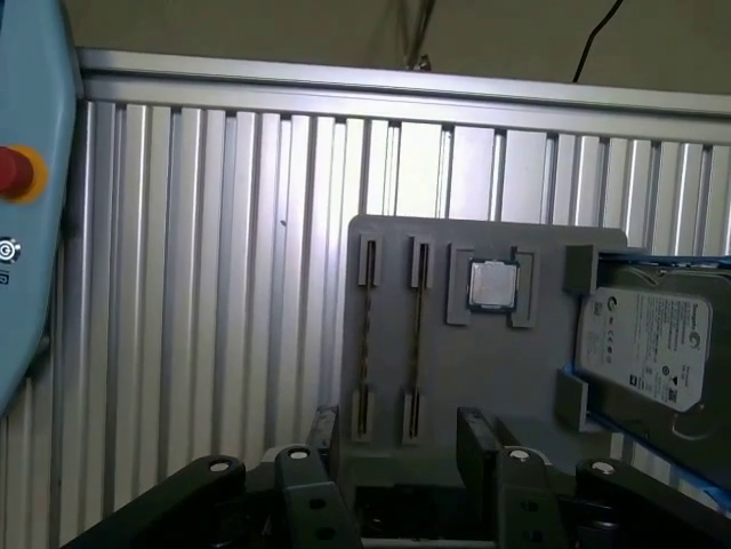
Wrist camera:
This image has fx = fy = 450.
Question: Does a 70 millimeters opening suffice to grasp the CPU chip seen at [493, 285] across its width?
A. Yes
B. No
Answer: A

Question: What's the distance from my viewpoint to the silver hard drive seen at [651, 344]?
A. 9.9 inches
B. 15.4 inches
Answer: A

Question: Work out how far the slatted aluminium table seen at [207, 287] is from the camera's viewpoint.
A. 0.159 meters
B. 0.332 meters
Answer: B

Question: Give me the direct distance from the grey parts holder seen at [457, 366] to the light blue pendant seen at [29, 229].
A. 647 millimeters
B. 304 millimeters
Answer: B

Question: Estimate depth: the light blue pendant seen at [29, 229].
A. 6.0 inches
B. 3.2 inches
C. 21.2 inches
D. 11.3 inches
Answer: D

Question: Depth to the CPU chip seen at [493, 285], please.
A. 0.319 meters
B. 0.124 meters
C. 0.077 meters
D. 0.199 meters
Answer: A

